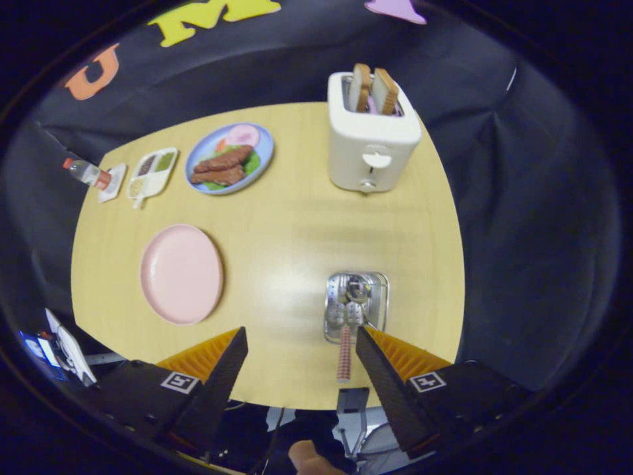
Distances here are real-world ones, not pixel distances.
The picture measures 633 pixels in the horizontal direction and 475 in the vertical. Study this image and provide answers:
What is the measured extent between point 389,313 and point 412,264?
3.96 inches

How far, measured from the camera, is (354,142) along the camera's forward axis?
0.791ft

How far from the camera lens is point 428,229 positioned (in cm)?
34.9

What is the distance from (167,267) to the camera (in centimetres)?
34.5

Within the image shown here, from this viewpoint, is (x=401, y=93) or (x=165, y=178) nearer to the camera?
(x=401, y=93)

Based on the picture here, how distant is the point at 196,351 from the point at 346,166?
0.31 metres

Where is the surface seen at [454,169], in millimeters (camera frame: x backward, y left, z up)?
(-777, -640, 363)

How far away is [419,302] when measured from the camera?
315 millimetres

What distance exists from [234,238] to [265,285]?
11.5cm

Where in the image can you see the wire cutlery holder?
[357, 305]

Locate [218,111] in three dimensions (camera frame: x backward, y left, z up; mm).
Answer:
(-522, 316, 479)

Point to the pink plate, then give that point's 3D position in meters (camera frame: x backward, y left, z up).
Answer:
[181,274], at (-0.343, 0.258, -0.080)

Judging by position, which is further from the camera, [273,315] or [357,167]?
[273,315]

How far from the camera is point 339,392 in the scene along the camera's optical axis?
27.4 cm

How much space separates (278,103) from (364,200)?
480 millimetres

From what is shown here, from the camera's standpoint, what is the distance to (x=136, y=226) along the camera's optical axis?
37.7 cm

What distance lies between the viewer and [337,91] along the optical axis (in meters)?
0.25

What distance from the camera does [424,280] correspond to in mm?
324

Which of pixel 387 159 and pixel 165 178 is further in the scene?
pixel 165 178
